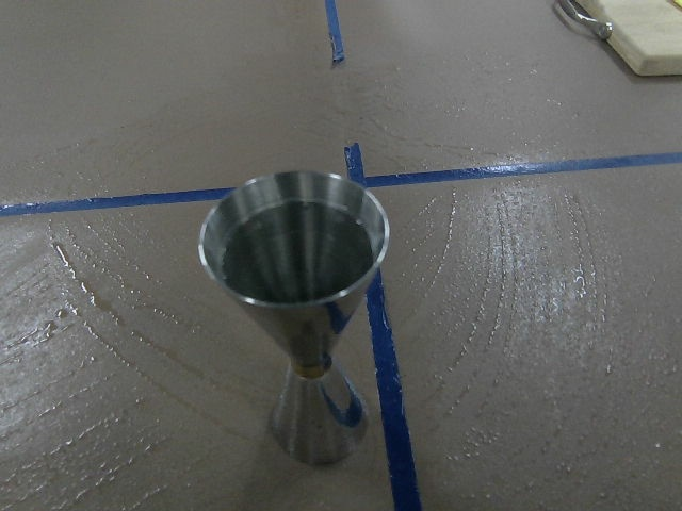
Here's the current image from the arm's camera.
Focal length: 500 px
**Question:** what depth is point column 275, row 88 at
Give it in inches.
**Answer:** 15.4

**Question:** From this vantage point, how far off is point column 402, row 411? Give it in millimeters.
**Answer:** 215

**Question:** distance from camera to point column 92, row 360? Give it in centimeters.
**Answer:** 23.7

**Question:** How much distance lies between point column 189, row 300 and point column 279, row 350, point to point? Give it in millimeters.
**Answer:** 58

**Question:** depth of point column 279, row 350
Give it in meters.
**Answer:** 0.237

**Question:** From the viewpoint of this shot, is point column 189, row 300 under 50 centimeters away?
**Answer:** Yes.

